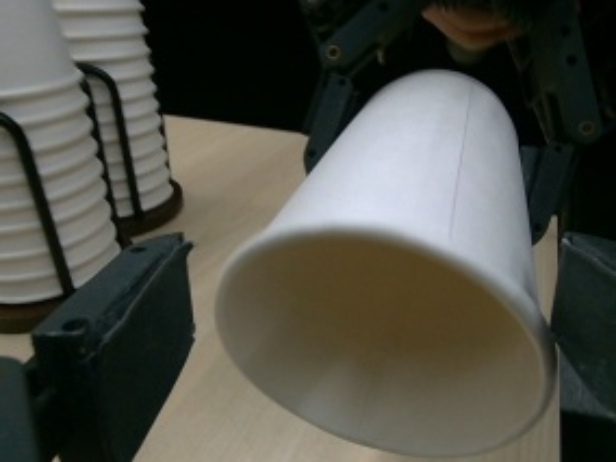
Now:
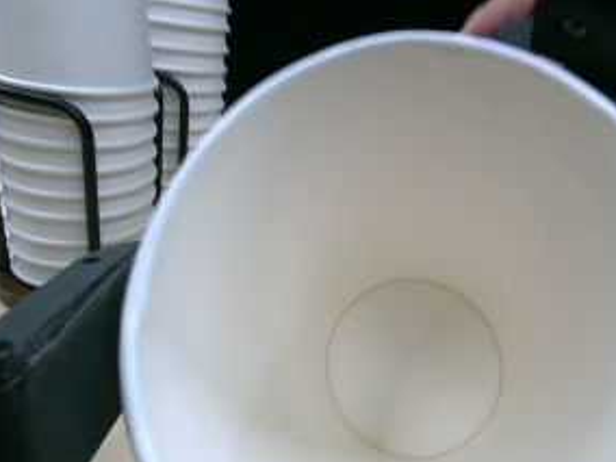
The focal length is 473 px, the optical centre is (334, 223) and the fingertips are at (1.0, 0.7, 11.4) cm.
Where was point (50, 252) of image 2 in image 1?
[13, 266]
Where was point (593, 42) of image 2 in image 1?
out of view
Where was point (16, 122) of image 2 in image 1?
out of view
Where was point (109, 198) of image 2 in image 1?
[58, 200]
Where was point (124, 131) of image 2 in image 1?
[58, 128]
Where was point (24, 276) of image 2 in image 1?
out of view
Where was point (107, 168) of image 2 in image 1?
[49, 170]
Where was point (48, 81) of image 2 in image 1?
out of view
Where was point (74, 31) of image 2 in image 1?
out of view
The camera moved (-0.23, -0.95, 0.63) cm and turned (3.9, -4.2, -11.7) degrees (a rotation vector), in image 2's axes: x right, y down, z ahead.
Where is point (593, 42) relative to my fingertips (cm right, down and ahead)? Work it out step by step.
Match in image 1: out of view, so can't triangulate
Depth by eye: about 13.4 cm
Right of the camera = (x - centre x) * depth / focal length = (593 - 334) * 13.4 / 473 = 7.3 cm
Down from the camera = (y - centre y) * depth / focal length = (42 - 223) * 13.4 / 473 = -5.1 cm
Offset = (right, down, depth) - fingertips = (7.3, -5.1, 13.4) - (1.0, 0.7, 11.4) = (6.3, -5.8, 2.0) cm
Would the fingertips close on that exact spot? no
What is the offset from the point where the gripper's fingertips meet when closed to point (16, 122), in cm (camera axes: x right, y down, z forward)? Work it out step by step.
Match in image 1: out of view, so can't triangulate
Depth by eye: about 23.8 cm
Right of the camera: about -16.2 cm
Down from the camera: about -5.2 cm
Offset = (right, down, depth) - fingertips = (-16.2, -5.2, 23.8) - (1.0, 0.7, 11.4) = (-17.2, -5.9, 12.4) cm
Would the fingertips close on that exact spot? no
